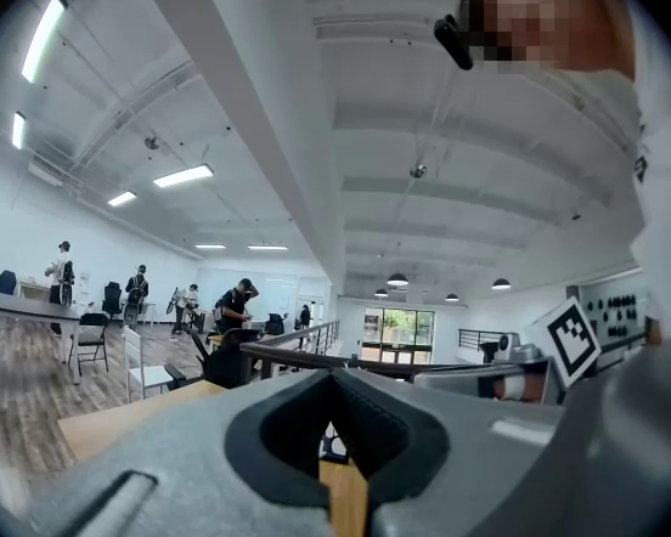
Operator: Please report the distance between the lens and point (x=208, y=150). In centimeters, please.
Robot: 252.3cm
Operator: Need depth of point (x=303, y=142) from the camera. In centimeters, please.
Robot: 132.7cm
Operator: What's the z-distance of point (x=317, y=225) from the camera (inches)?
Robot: 87.6in
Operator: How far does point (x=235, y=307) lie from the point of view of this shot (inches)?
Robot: 102.6in
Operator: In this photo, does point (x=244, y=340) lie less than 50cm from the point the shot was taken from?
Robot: nope
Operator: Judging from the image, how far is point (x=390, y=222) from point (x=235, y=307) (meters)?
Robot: 4.187m
